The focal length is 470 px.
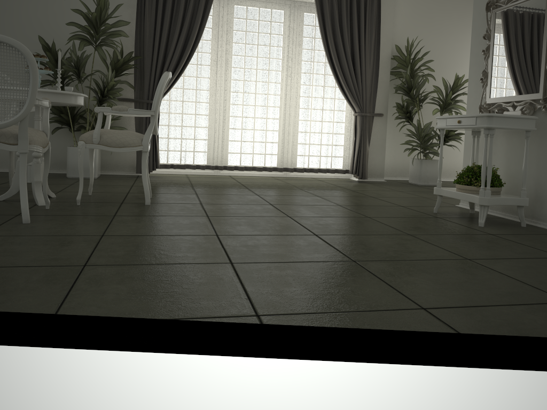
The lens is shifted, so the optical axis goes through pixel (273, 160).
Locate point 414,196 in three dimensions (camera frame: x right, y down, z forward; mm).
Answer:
(1527, 387, 5098)

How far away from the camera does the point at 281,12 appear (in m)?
6.33

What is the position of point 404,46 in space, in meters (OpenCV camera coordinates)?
(1.98, -1.73, 7.13)

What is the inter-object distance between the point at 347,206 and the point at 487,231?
4.00 feet

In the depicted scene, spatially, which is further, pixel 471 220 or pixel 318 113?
pixel 318 113

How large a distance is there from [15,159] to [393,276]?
525 cm

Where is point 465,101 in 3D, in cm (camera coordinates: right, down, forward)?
(301, -92, 741)

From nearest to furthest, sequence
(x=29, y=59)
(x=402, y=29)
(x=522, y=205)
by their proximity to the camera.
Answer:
(x=29, y=59)
(x=522, y=205)
(x=402, y=29)

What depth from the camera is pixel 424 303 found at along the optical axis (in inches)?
66.5

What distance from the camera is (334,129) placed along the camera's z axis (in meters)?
6.57

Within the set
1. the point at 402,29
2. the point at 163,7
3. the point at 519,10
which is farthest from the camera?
the point at 402,29

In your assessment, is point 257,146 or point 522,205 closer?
point 522,205

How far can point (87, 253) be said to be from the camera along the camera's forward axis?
2.16 m

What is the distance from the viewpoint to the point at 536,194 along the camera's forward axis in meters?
3.53

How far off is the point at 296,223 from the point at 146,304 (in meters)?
1.68

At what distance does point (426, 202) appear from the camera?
4.63 meters

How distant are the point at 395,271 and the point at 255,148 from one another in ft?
14.5

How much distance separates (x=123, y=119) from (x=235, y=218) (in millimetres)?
3350

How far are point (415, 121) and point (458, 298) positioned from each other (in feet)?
19.0

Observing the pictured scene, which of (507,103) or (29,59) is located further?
(507,103)

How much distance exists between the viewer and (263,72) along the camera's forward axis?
628 cm

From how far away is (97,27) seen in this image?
515 cm

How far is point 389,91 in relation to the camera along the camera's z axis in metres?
7.12
